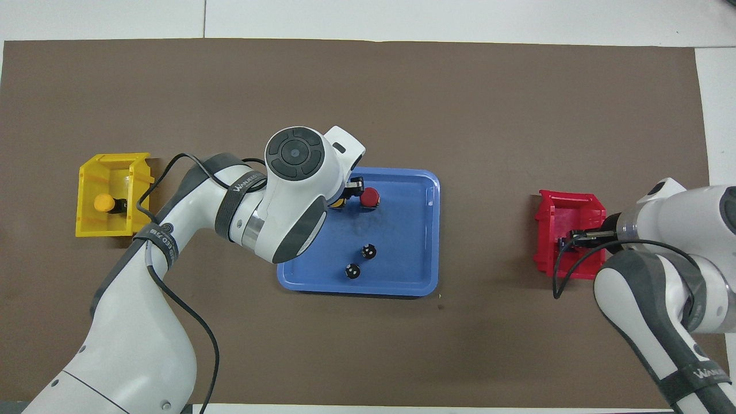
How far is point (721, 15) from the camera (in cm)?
90.8
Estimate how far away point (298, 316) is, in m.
0.837
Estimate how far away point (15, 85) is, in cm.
89.0
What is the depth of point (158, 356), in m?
0.359
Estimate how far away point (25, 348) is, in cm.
81.8
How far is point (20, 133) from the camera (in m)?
0.881
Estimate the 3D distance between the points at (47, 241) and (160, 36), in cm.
51.8
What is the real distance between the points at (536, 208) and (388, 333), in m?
0.416
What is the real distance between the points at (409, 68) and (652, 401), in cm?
87.1
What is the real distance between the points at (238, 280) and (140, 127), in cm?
40.9
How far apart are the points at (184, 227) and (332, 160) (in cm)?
19.4
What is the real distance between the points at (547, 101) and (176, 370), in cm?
87.3
